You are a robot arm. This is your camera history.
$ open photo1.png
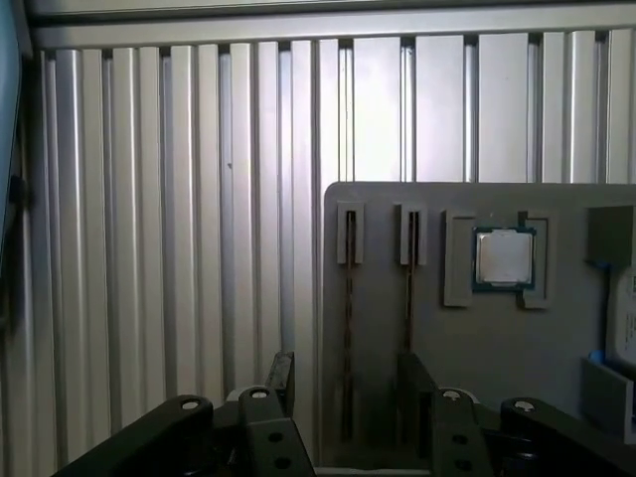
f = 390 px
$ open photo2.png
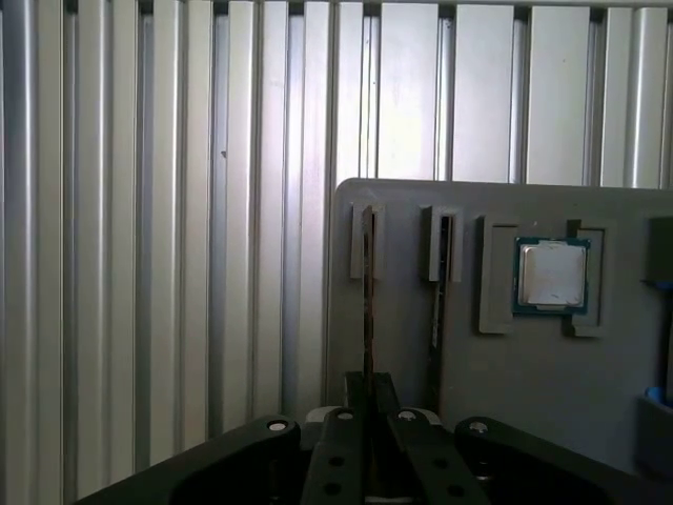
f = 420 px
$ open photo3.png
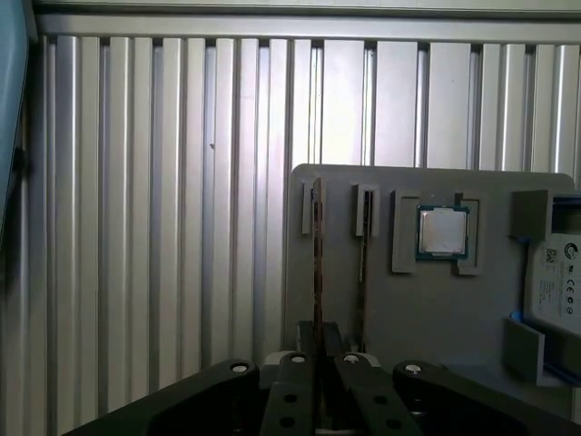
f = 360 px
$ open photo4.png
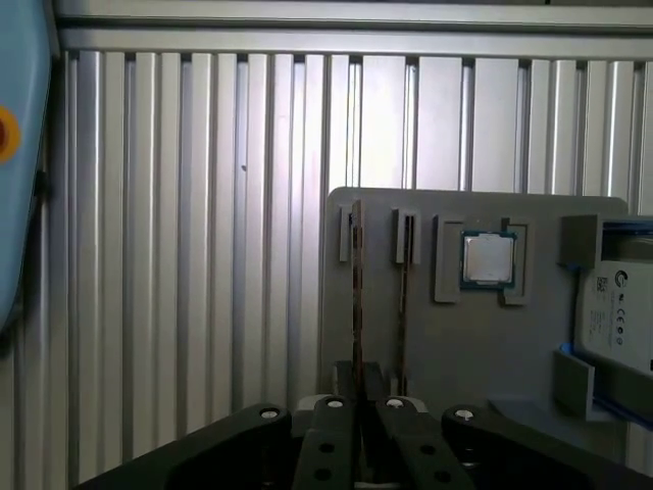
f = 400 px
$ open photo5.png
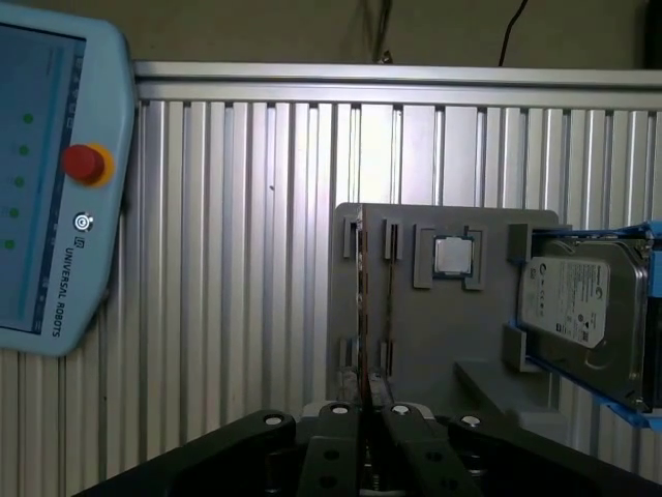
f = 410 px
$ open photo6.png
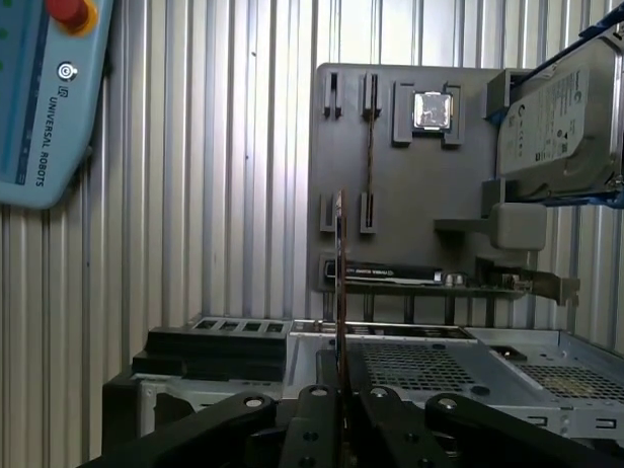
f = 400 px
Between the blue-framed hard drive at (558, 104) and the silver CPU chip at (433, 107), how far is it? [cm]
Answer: 10.6 centimeters
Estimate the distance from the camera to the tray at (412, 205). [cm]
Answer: 37.7 centimeters
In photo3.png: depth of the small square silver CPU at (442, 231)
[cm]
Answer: 24.8 centimeters
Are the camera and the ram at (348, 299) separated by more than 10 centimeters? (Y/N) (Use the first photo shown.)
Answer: Y
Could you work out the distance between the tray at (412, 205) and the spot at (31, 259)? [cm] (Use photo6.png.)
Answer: 37.3 centimeters
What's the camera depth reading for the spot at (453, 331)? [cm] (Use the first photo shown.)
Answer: 24.3 centimeters
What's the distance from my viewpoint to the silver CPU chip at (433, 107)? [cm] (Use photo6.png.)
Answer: 36.3 centimeters
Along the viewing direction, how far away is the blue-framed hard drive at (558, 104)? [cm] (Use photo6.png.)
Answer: 28.2 centimeters
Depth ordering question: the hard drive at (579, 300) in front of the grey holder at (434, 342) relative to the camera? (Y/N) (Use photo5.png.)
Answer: Y
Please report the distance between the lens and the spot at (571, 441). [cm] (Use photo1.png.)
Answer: 8.7 centimeters
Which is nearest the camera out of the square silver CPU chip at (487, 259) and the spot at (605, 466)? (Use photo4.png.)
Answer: the spot at (605, 466)
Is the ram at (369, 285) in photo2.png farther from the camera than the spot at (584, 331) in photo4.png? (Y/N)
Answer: N
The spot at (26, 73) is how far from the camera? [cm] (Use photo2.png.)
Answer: 21.8 centimeters
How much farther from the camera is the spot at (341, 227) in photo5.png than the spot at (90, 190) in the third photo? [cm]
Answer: 10.8 centimeters
